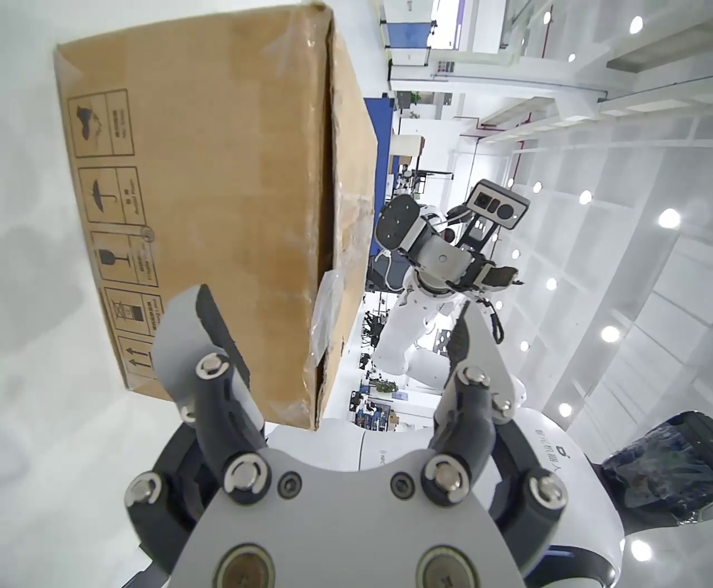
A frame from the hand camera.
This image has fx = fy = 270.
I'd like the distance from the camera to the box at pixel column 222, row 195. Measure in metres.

0.138 m

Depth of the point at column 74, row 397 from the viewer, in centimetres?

16.5 cm

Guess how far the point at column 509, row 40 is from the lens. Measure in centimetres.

465.3 cm

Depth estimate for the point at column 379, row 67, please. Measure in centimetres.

495.2 cm

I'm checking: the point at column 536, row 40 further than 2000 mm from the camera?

yep

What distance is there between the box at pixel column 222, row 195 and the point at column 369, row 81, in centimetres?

565.2 cm

